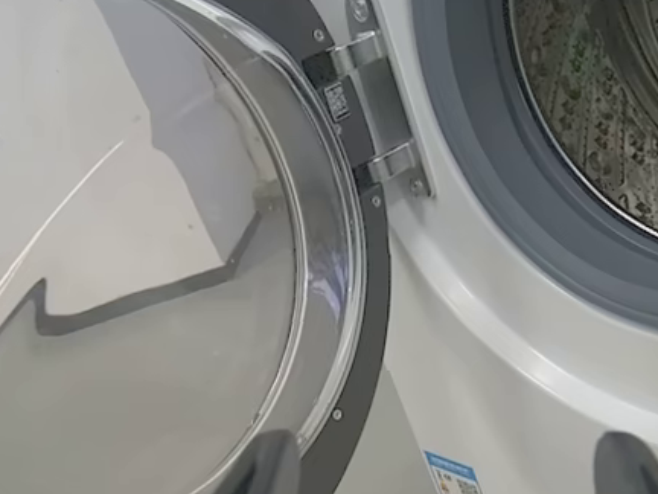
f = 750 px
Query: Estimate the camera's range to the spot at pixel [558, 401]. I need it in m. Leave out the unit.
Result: 0.476
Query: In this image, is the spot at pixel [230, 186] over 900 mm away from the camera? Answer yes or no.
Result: No
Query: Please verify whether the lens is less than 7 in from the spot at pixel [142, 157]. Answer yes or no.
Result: No
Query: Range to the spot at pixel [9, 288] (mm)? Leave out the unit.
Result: 362
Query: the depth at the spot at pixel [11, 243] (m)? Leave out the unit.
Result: 0.363
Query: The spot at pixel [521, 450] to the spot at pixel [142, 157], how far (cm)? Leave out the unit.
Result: 33.6
